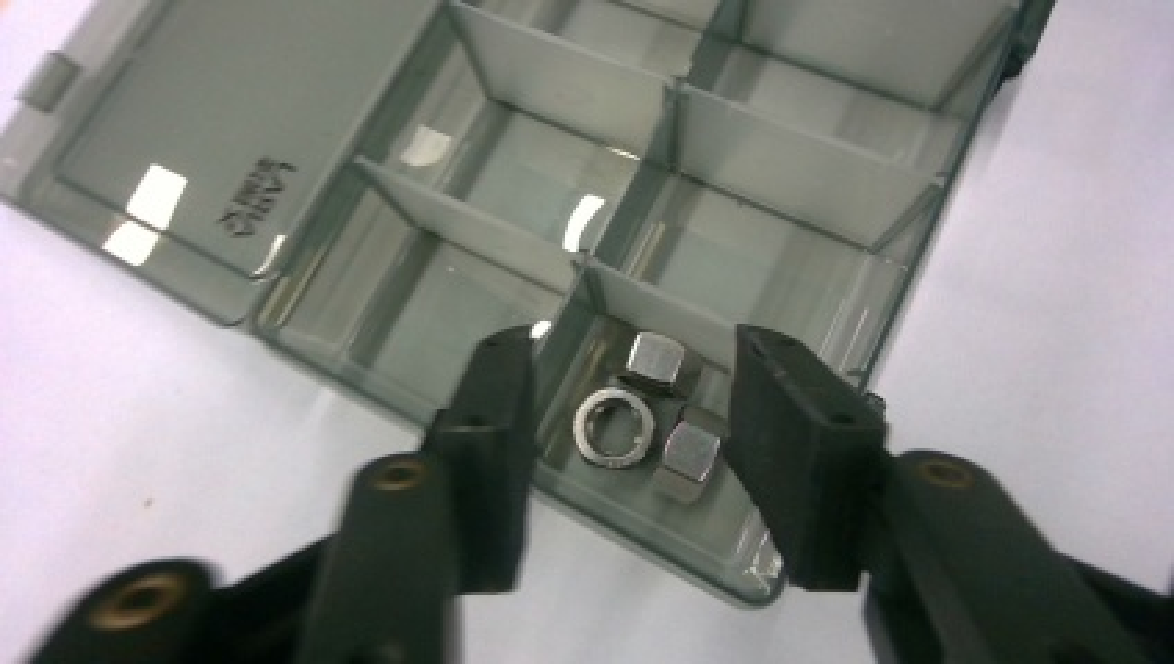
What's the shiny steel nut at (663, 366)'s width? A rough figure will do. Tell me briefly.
The estimated width of the shiny steel nut at (663, 366) is 13 mm.

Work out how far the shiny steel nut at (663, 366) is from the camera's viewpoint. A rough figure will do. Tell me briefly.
The range from the camera to the shiny steel nut at (663, 366) is 147 mm.

